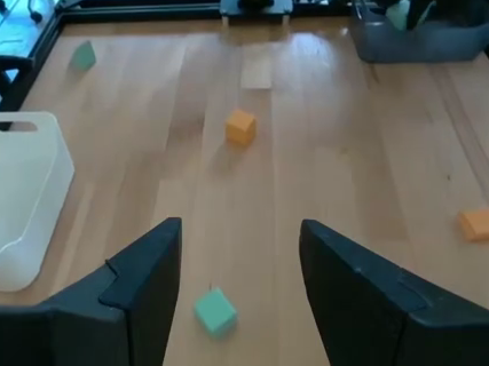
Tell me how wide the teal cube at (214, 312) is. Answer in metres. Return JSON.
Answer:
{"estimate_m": 0.032}
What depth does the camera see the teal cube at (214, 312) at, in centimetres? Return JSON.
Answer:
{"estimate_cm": 34.1}
